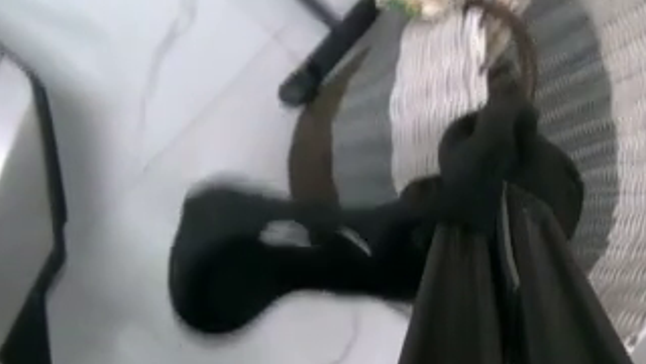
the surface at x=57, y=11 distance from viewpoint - 87.2 cm
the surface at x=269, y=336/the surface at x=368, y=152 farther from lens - the surface at x=269, y=336
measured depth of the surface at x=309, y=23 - 98.4 cm
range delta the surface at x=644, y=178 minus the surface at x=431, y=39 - 12.7 cm
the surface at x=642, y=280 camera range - 63.8 cm
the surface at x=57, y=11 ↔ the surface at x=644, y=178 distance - 73.6 cm
